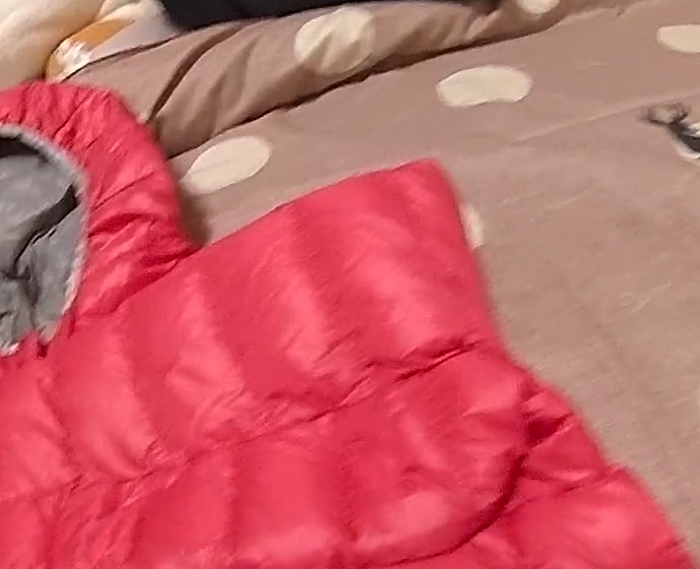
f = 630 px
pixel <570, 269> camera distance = 27.7 centimeters
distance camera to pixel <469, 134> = 39.1 centimeters
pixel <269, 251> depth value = 24.1 centimeters
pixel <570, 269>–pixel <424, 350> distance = 11.3 centimeters
